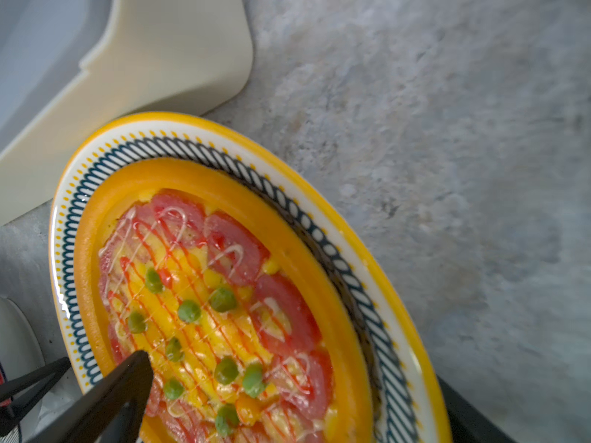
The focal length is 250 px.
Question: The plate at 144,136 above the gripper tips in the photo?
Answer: yes

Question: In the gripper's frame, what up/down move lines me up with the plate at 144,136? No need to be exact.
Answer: 3 in up

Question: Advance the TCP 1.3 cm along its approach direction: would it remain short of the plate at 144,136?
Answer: yes

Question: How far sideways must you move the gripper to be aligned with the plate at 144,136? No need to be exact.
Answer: 2 in to the left

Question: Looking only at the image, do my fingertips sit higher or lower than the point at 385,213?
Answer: lower

